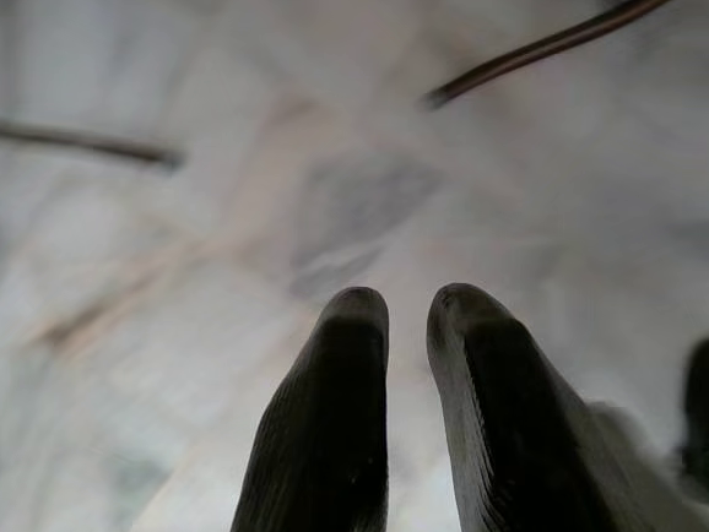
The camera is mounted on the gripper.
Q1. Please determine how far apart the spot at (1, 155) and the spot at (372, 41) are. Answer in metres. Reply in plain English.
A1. It's about 0.625 m.

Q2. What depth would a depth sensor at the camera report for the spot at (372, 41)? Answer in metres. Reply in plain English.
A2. About 0.774 m from the camera.

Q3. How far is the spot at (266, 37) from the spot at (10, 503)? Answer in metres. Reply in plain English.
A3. roughly 0.825 m

